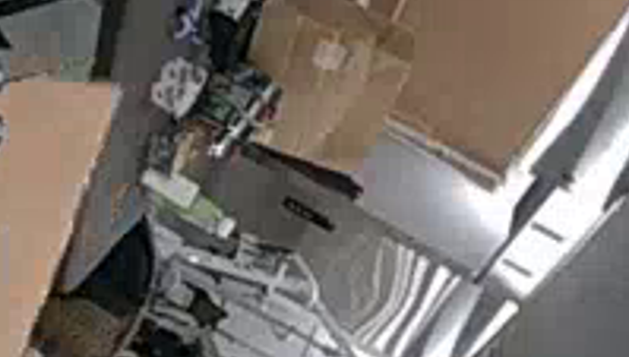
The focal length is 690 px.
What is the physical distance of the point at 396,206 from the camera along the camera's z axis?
4855mm

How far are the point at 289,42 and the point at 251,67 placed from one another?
0.096 metres

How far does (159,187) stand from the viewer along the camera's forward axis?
127.9 centimetres

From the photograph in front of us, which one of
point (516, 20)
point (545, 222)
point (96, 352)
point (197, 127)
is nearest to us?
point (197, 127)

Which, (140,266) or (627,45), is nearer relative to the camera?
(140,266)

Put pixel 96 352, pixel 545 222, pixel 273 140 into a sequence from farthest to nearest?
pixel 545 222
pixel 96 352
pixel 273 140

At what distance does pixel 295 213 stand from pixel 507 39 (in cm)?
211.3

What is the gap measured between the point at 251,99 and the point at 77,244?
443 mm

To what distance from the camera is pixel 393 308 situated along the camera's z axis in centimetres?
501.0

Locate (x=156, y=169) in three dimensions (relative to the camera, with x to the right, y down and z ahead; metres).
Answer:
(-0.297, -0.019, 1.272)

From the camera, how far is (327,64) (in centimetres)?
143.5

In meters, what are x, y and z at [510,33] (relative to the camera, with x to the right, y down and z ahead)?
(0.867, -0.651, 3.039)

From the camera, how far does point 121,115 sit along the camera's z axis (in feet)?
3.275

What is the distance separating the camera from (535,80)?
312.4 cm

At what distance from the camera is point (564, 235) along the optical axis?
3992 millimetres

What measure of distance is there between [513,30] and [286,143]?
1.823 metres

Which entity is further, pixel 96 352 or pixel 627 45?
pixel 627 45

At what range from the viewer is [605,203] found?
3.834 m

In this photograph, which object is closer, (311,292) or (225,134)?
(225,134)

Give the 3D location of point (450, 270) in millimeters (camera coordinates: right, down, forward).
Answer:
(843, 563, 4432)

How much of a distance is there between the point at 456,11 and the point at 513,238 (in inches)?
63.74

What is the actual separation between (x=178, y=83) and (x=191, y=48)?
81mm

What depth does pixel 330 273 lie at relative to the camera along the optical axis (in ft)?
16.110
